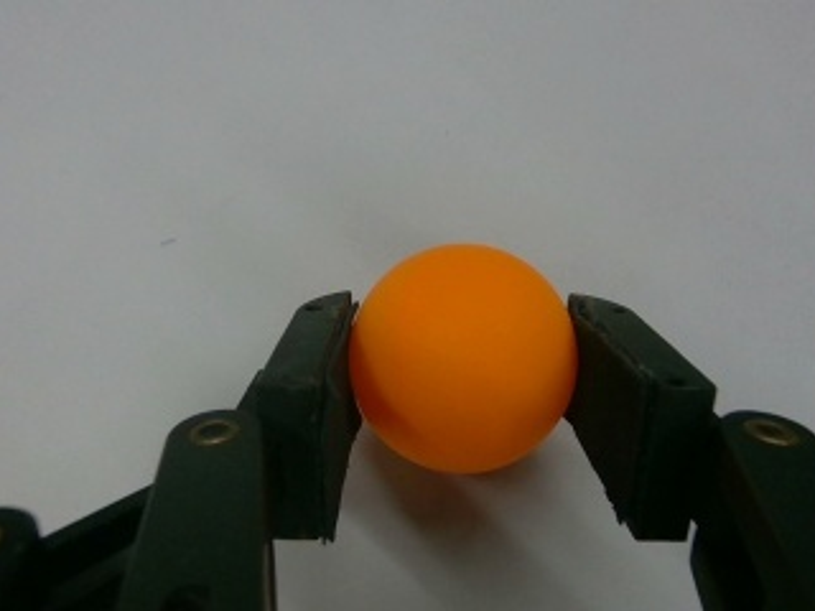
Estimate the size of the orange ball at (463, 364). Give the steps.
Physical span: about 3.4 cm
Opposite edges: (463, 245), (463, 472)
Span in the image = 472 - 245 = 227 px
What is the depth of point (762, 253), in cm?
15.4
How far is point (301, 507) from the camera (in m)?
0.07
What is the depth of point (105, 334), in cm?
12.2
